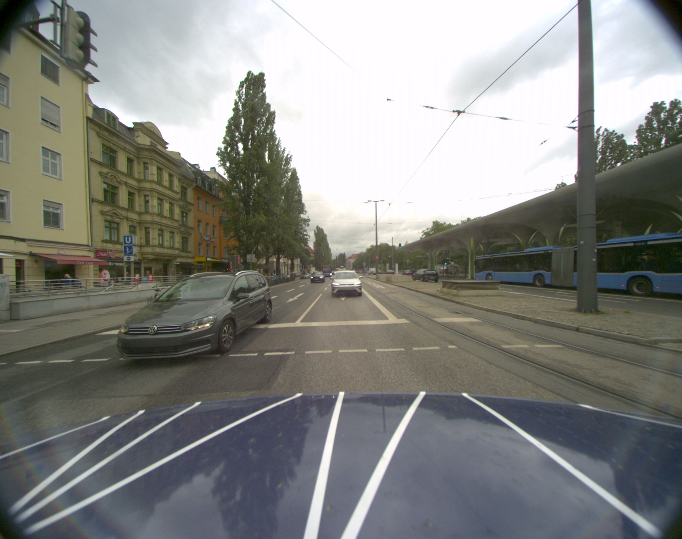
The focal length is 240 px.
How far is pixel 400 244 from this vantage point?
44258mm

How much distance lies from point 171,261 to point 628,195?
40636 mm

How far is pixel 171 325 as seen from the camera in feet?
13.9

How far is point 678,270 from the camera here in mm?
10912

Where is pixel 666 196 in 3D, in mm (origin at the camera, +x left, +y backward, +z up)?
(-19371, -14293, 4475)

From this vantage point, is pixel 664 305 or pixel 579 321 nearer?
pixel 579 321

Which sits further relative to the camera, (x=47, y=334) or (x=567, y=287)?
(x=567, y=287)

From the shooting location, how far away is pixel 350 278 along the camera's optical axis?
53.6ft

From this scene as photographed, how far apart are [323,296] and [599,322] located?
12.1 meters

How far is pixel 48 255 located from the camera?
54.6 ft

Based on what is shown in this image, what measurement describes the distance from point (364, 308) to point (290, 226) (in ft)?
140

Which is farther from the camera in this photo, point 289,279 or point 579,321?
point 289,279

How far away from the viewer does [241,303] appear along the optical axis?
545 cm

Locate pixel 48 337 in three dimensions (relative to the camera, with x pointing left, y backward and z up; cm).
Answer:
(846, -690, -188)

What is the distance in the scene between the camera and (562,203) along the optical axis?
1785 cm

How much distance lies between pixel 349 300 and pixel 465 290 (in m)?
6.42

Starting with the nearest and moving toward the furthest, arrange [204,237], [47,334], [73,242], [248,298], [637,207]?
[248,298], [47,334], [73,242], [637,207], [204,237]

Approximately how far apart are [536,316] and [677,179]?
46.8 ft

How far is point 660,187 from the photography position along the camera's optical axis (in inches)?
527

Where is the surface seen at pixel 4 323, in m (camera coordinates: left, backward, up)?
(11.71, -8.29, -1.77)

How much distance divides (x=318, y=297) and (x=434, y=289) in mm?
8076

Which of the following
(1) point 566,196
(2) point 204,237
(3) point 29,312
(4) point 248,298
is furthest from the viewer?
(2) point 204,237

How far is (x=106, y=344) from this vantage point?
636 centimetres
